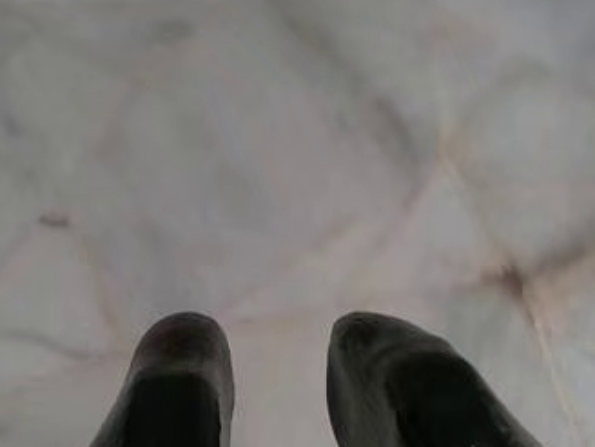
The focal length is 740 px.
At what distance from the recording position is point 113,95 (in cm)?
84.2

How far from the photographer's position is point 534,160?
81.6cm

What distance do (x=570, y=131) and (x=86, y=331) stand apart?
1.827 feet

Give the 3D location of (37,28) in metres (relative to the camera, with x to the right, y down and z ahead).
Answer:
(-0.313, -0.234, 0.869)

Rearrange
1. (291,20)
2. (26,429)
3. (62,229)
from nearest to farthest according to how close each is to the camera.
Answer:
1. (26,429)
2. (62,229)
3. (291,20)

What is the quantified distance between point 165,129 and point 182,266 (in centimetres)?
16.9

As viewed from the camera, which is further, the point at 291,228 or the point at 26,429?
the point at 291,228

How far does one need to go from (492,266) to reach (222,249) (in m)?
0.27

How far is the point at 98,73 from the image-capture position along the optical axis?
0.85 m

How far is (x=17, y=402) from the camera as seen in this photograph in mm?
688

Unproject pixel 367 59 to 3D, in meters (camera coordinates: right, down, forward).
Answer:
(0.076, -0.184, 0.867)

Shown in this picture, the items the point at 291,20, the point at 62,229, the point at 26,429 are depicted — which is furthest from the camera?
the point at 291,20

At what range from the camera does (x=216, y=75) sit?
0.85 metres

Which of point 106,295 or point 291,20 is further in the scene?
point 291,20

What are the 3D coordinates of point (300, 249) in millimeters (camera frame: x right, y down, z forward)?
(1, 29, 761)

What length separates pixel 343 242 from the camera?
30.10 inches

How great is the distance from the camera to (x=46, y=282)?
2.441 feet

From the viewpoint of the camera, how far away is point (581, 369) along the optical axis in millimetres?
720

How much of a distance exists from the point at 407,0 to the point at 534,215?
297mm

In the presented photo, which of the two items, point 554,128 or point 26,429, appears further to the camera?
point 554,128

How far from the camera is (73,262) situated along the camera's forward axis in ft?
2.47

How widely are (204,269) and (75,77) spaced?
0.29 m

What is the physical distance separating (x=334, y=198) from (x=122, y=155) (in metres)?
0.24
